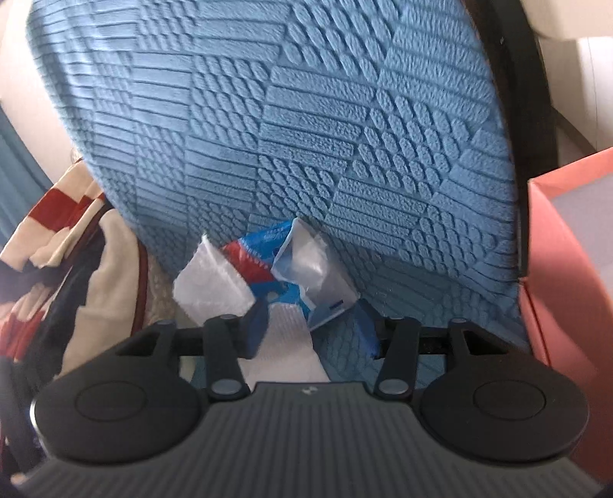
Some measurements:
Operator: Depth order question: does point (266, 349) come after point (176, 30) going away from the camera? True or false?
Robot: true
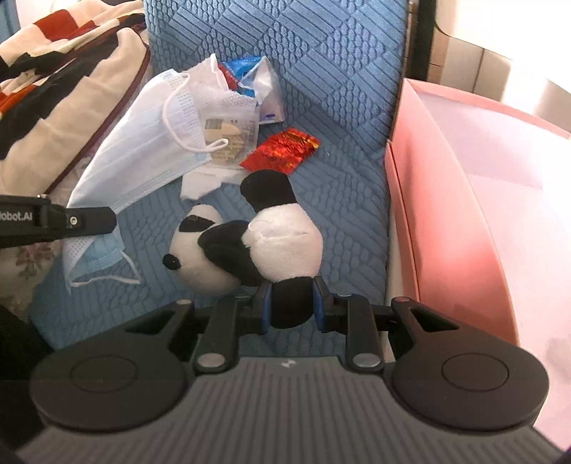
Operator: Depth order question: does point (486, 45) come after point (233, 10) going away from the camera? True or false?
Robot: false
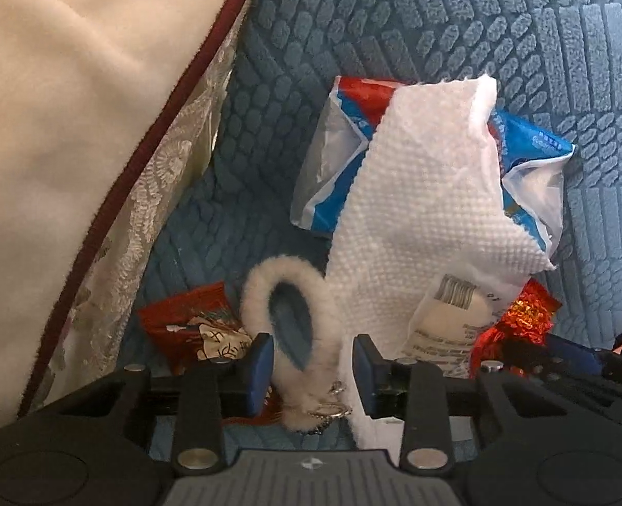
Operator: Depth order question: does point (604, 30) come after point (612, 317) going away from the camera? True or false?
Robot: false
